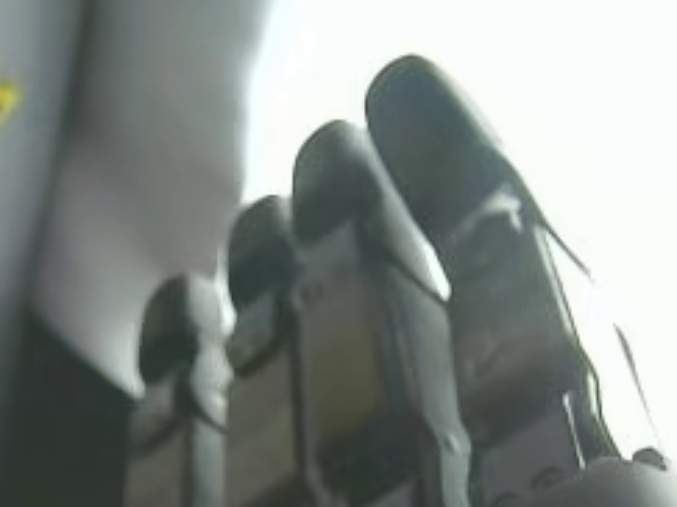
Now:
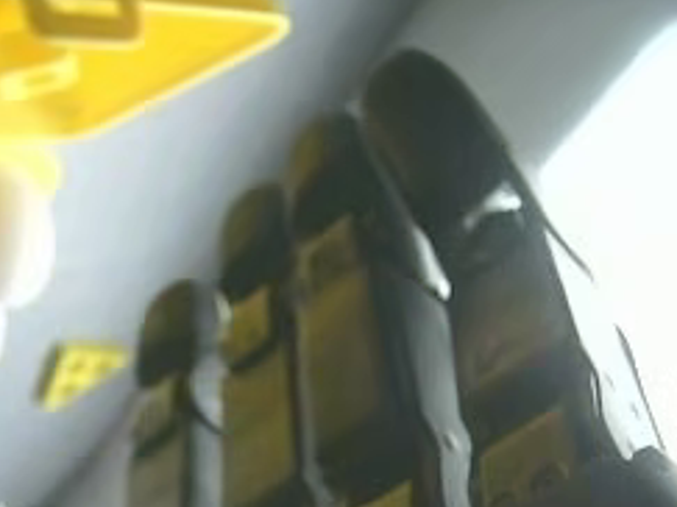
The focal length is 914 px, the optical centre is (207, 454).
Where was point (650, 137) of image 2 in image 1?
out of view
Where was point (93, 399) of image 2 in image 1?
[5, 153]
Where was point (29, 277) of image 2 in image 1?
out of view
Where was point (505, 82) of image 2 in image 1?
out of view
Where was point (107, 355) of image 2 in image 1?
out of view
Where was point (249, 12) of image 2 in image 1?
out of view
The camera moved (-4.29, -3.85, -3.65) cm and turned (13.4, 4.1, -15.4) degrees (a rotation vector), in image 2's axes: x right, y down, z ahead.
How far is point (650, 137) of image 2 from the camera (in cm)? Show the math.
Match in image 1: out of view, so can't triangulate
Depth ≈ 33.5 cm
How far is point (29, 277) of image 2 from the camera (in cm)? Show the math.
Match in image 1: out of view, so can't triangulate
Depth ≈ 28.4 cm
